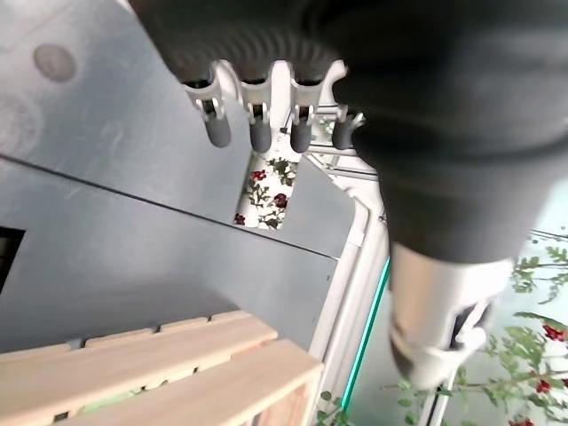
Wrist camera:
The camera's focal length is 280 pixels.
(1) Measure the straight-line distance from pixel (348, 90) to pixel (34, 397). Measure in inches. Roughly is fine.
Solution: 11
(2) Measure the straight-line distance from pixel (395, 273) to pixel (190, 273). Measure in inches. Roughly is fine.
Solution: 14
(3) Measure the straight-line distance from pixel (468, 281) to pixel (500, 51). Measure in inches. Roughly is fine.
Solution: 2
